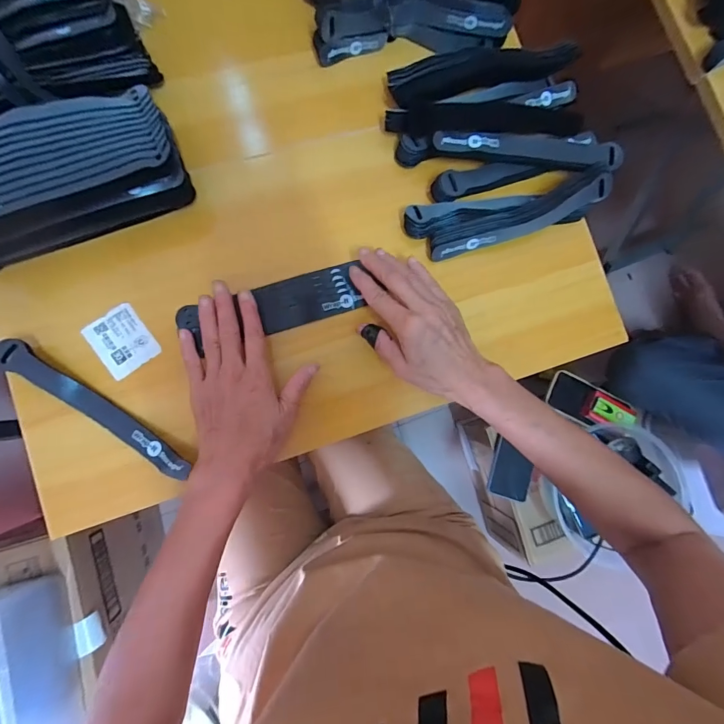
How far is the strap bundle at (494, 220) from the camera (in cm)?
39.0
